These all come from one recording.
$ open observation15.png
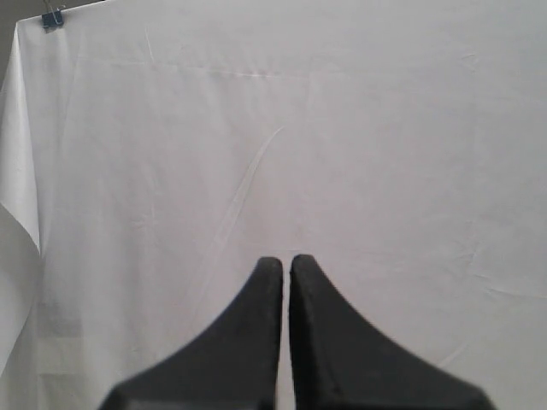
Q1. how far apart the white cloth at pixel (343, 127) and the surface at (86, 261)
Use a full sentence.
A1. The actual distance between the white cloth at pixel (343, 127) and the surface at (86, 261) is close to 53.8 centimeters.

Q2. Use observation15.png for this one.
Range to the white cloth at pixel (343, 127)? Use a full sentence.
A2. Judging by eye, the white cloth at pixel (343, 127) is 71.0 centimeters from the camera.

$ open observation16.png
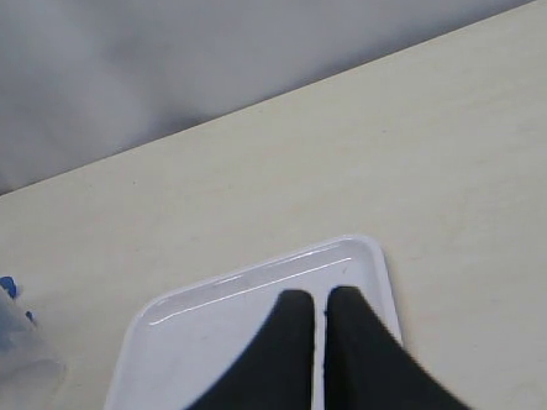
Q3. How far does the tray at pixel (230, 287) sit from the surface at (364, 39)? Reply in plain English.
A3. Straight-line distance, the surface at (364, 39) to the tray at pixel (230, 287): 36.7 centimeters.

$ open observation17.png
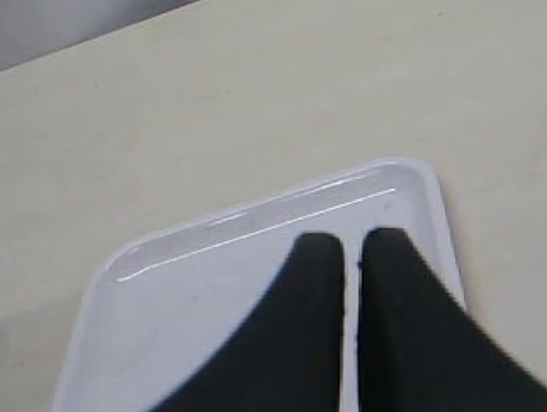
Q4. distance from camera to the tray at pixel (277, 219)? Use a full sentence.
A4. The tray at pixel (277, 219) has a depth from the camera of 45.1 centimeters.

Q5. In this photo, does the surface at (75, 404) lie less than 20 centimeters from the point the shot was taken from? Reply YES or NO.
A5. NO

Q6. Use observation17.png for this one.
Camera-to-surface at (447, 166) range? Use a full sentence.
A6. Judging by eye, the surface at (447, 166) is 42.9 centimeters from the camera.

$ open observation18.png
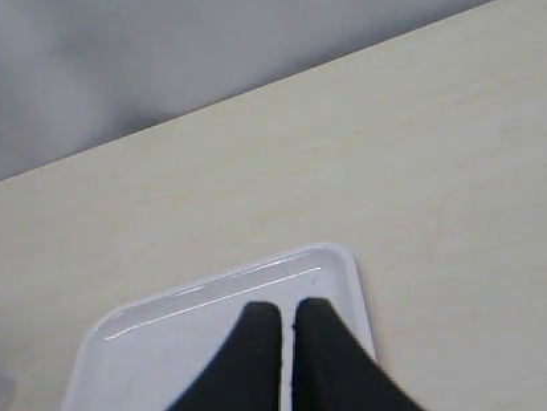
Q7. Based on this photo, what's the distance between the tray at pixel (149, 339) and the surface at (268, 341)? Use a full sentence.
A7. The 3D distance between the tray at pixel (149, 339) and the surface at (268, 341) comes to 35.9 centimeters.

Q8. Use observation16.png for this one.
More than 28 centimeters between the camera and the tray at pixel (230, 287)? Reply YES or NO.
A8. YES

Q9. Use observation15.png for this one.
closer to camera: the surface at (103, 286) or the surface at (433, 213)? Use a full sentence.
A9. Of the surface at (103, 286) and the surface at (433, 213), the one in front from the camera's view is the surface at (433, 213).

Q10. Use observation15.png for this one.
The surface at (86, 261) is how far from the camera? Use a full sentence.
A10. The z-distance from the camera to the surface at (86, 261) is 80.4 centimeters.

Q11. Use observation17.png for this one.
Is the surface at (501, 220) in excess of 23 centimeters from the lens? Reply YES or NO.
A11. YES

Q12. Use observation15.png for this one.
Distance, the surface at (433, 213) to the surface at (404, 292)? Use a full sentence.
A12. In the real scene, the surface at (433, 213) and the surface at (404, 292) are separated by 13.8 centimeters, point to point.

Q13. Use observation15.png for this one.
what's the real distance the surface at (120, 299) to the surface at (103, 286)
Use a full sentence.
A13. The 3D distance between the surface at (120, 299) and the surface at (103, 286) comes to 4.4 centimeters.

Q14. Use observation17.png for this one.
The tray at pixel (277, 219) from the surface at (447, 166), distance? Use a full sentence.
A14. The actual distance between the tray at pixel (277, 219) and the surface at (447, 166) is close to 9.4 centimeters.

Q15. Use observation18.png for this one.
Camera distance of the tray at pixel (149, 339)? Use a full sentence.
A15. The tray at pixel (149, 339) lies at roughly 44.1 centimeters from the camera.

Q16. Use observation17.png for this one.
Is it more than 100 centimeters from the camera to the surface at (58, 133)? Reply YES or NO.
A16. NO

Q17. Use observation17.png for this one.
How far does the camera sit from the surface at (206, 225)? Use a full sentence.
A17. Seen from the camera, the surface at (206, 225) lies at a depth of 46.3 centimeters.

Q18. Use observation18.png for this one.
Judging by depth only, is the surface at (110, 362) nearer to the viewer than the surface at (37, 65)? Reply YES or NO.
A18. YES

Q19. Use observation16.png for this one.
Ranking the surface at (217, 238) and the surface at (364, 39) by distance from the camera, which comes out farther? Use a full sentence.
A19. Of the surface at (217, 238) and the surface at (364, 39), the more distant from the viewpoint is the surface at (364, 39).

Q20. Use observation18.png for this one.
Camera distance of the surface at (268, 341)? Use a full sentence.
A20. Seen from the camera, the surface at (268, 341) lies at a depth of 9.8 centimeters.

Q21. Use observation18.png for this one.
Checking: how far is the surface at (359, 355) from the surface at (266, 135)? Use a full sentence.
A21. The distance separating the surface at (359, 355) and the surface at (266, 135) is roughly 52.9 centimeters.

